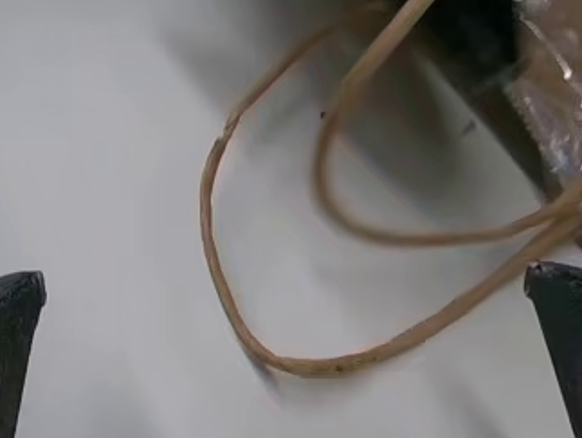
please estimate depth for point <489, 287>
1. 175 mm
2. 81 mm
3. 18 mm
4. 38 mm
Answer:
1
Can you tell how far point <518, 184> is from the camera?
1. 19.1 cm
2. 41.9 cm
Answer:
1
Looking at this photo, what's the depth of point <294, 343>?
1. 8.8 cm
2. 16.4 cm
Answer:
2
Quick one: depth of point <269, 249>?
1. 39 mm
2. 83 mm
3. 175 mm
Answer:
3
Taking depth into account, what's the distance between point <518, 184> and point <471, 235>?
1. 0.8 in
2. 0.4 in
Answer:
1
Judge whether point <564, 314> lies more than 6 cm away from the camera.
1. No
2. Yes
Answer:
2
